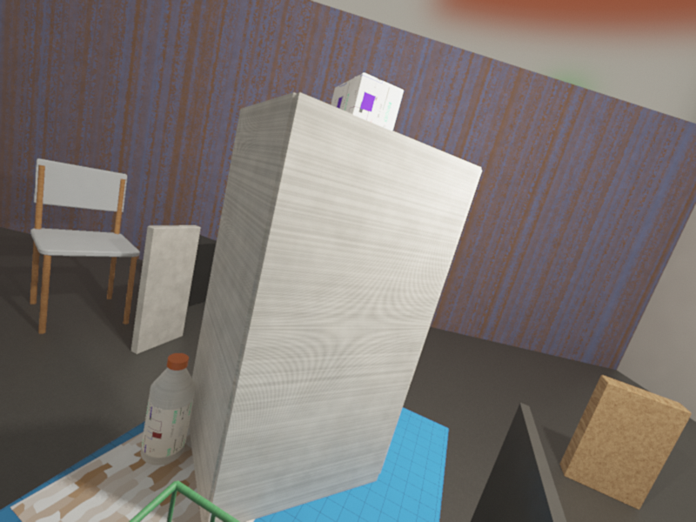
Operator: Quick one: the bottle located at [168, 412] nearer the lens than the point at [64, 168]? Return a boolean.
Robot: True
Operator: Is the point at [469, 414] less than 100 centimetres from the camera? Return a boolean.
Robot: False
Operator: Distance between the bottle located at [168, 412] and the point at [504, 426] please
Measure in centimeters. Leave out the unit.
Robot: 207
